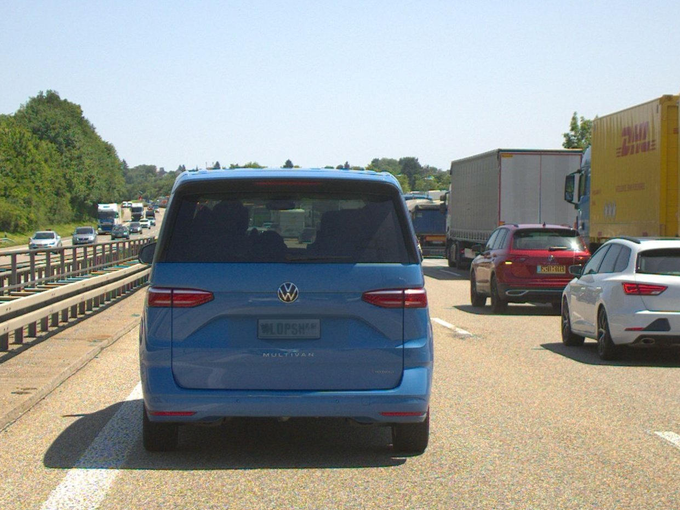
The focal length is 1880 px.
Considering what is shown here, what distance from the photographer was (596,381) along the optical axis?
60.3 ft

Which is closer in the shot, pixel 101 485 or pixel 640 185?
pixel 101 485

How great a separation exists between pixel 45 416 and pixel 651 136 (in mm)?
24523

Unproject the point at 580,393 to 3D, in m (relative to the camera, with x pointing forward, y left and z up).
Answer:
(17.12, -2.18, -1.25)

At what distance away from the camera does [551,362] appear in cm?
2080

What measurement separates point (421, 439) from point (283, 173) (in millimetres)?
1885

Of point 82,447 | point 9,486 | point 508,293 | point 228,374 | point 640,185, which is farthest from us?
point 640,185

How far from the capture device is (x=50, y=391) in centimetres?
1587

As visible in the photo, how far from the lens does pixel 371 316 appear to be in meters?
11.4

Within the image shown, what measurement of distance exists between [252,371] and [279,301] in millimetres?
453

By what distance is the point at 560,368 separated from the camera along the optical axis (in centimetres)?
2005

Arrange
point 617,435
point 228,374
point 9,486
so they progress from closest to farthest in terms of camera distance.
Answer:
point 9,486, point 228,374, point 617,435

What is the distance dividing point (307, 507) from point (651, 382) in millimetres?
9067

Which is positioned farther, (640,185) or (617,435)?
(640,185)

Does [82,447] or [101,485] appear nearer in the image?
[101,485]

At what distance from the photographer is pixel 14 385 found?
53.4 ft

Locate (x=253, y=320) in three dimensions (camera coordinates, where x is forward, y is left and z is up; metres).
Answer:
(11.38, 0.53, -0.39)

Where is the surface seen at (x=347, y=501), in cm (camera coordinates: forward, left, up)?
(1030, -4, -134)

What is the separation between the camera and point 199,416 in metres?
11.3

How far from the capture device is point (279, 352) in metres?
11.4

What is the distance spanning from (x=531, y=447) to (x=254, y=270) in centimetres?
267

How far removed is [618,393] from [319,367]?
251 inches

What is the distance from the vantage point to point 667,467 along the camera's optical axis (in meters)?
11.8
